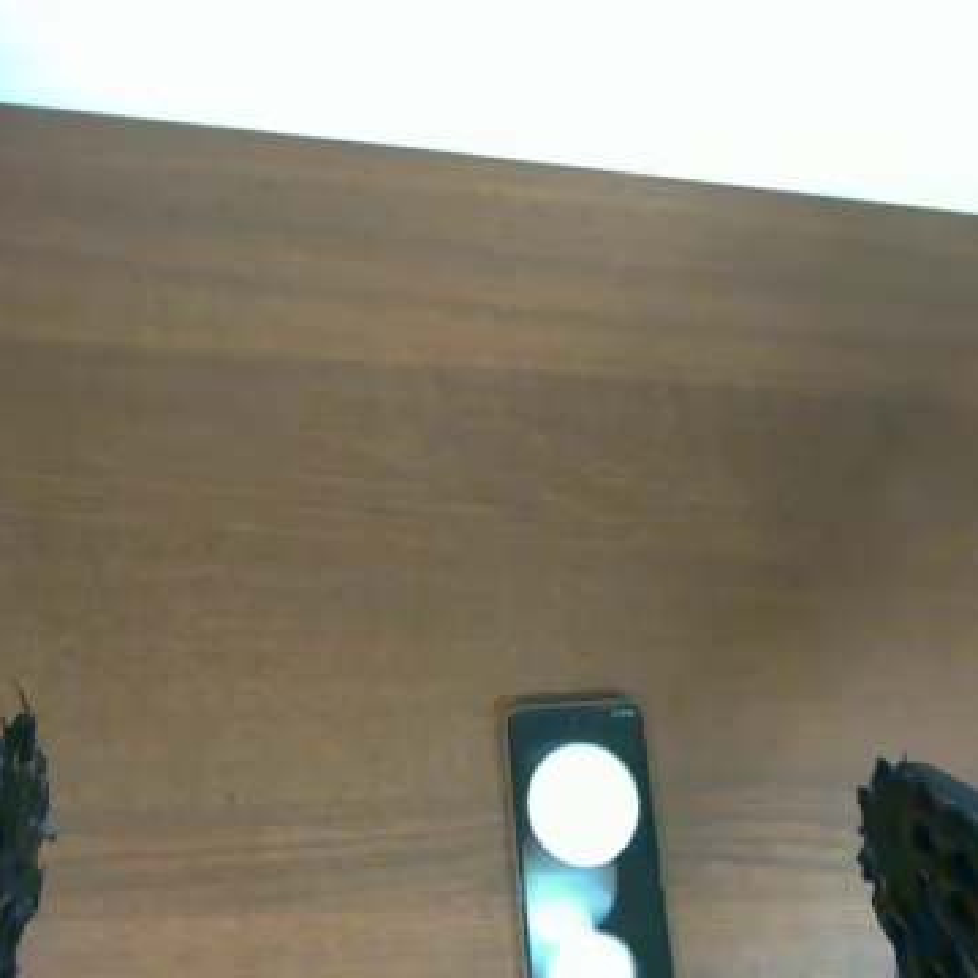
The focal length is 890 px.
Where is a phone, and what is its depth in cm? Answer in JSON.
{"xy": [590, 884], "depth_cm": 41.9}
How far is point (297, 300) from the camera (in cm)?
49.8
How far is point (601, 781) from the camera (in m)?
0.43
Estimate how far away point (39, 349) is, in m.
0.46
